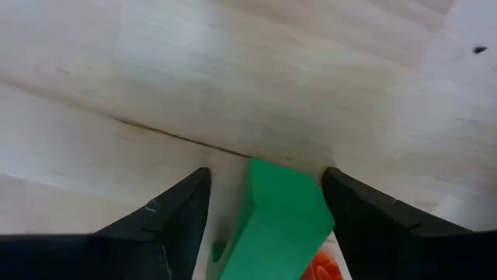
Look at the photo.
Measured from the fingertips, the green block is 31 millimeters away.
